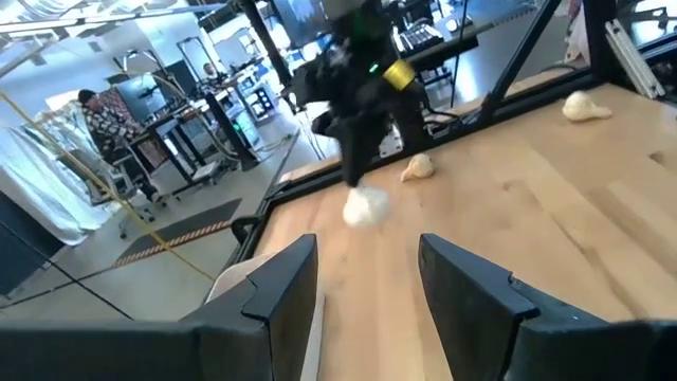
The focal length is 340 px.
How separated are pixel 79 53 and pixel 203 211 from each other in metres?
2.971

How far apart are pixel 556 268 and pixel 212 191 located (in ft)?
14.521

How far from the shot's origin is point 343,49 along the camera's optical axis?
38.8 cm

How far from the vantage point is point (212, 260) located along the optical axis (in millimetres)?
2811

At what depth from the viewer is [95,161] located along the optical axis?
176.45 inches

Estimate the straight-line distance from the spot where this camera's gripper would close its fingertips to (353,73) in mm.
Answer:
324

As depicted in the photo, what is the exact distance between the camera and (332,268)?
1.753 feet

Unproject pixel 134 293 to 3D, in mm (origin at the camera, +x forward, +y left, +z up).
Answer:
(2916, 1773, -858)

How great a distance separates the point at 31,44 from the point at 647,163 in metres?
6.150

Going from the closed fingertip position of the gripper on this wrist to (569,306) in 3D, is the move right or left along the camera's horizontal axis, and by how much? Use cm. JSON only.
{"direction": "right", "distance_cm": 3.1}

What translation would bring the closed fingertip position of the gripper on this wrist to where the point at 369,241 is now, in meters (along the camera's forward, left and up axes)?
(0.439, -0.035, -0.058)

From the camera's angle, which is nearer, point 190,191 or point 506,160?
point 506,160

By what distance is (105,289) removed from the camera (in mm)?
3248

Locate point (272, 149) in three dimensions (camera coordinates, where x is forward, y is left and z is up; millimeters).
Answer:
(4615, 927, 592)

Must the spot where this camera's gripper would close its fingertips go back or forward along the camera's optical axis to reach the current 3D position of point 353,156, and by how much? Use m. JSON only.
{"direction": "forward", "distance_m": 0.303}

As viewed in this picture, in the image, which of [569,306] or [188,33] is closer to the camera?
[569,306]

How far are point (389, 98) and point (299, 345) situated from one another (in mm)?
307

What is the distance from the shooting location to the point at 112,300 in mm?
2974

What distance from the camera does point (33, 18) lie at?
4222mm

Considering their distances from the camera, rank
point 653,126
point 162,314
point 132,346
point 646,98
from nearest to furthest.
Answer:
point 132,346 < point 653,126 < point 646,98 < point 162,314

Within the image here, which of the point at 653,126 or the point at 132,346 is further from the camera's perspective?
the point at 653,126

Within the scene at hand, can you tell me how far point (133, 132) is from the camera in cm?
433.5

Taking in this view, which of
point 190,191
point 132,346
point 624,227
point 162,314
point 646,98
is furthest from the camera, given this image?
point 190,191

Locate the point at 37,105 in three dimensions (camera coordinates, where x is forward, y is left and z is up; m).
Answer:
(4.466, 4.004, 1.166)

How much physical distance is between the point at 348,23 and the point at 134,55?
17.016 feet

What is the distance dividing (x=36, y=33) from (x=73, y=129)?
51.06 inches

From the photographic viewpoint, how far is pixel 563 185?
459mm
